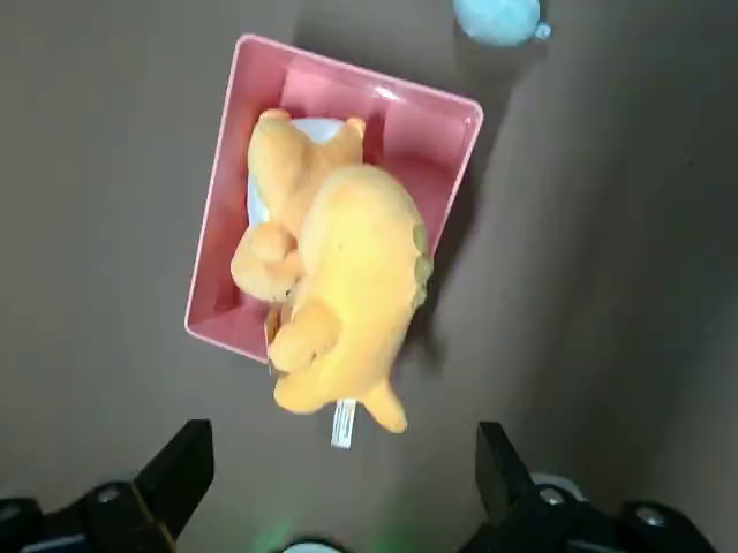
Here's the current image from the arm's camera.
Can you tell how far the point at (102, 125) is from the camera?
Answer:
22.4 inches
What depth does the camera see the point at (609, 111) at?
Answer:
18.3 inches
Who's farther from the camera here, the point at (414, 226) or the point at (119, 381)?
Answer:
The point at (119, 381)
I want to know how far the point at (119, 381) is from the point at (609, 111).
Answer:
29.0 inches
